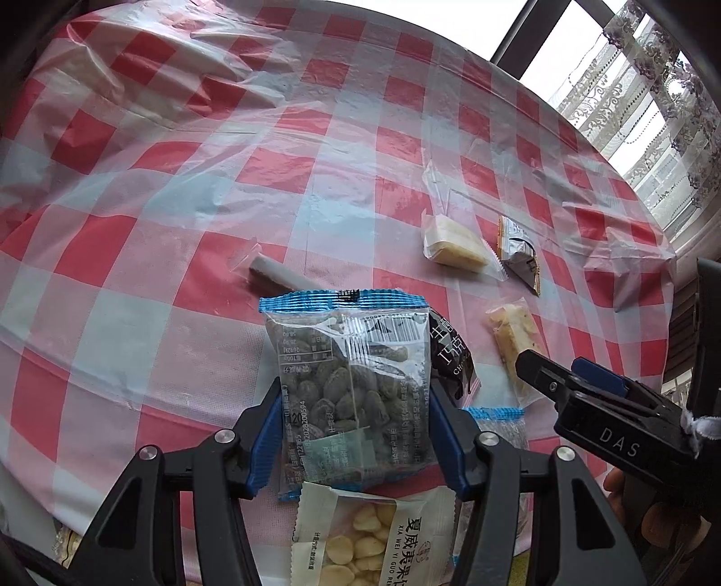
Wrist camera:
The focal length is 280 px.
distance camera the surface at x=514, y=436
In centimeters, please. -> 15.1 cm
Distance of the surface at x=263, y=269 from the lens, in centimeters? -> 14.3 cm
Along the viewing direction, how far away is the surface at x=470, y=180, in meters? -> 0.293 m
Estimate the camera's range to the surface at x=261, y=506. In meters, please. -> 0.098 m
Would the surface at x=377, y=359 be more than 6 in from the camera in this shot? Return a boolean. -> False
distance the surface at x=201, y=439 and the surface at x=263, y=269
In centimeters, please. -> 9.3 cm
